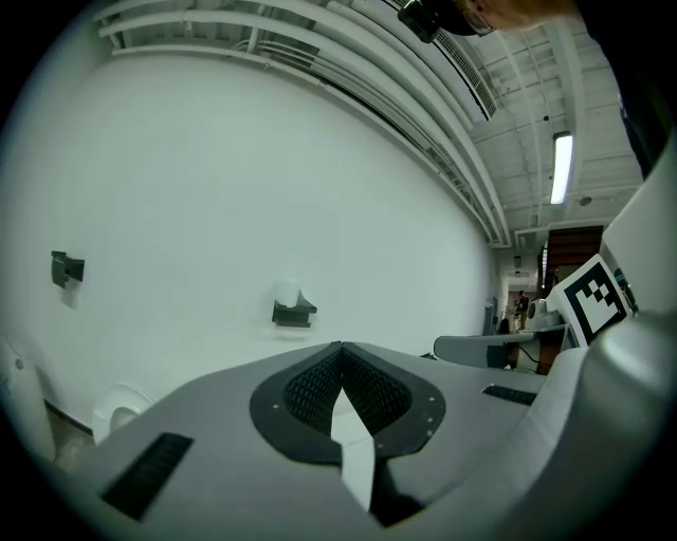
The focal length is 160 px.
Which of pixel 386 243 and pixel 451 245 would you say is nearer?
pixel 386 243

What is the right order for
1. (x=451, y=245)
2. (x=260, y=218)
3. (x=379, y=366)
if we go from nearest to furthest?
(x=379, y=366) < (x=260, y=218) < (x=451, y=245)

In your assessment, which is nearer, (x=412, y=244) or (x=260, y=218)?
(x=260, y=218)

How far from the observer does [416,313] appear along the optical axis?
121.9 cm

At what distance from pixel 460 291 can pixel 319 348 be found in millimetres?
2311

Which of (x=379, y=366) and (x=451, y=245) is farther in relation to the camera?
(x=451, y=245)

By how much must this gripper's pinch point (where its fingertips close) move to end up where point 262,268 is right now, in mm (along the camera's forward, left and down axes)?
(531, 335, -54)

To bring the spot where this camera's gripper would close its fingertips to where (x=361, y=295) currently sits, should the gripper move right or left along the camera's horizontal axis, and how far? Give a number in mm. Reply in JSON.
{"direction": "right", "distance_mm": 118}

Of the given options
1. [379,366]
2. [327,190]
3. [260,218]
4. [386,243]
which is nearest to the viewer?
[379,366]

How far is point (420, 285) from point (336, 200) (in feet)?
3.146

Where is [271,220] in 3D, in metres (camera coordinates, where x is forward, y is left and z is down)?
(0.660, 0.302, -0.217)

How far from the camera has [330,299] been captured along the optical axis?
0.813 m

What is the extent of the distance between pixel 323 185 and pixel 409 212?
76.8 cm

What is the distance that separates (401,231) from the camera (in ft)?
3.696

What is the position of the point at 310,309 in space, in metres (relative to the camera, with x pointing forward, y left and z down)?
(0.676, 0.127, 0.175)

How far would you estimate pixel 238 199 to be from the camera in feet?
1.916

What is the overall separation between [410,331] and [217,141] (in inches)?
68.09

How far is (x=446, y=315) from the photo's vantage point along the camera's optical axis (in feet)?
5.093

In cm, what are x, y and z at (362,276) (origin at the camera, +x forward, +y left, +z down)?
(92.3, -13.2, 4.3)

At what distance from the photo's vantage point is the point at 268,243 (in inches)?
25.69

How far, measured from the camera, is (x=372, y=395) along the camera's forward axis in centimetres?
7.5

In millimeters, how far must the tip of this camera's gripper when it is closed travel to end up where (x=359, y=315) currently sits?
836

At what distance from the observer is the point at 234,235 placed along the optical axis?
0.579 metres

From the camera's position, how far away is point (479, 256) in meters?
2.328

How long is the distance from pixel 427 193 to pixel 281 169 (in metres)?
1.376

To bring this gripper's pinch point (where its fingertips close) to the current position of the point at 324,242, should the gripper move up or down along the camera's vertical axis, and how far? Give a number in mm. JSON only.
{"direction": "up", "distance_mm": 188}

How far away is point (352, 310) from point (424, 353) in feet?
3.393
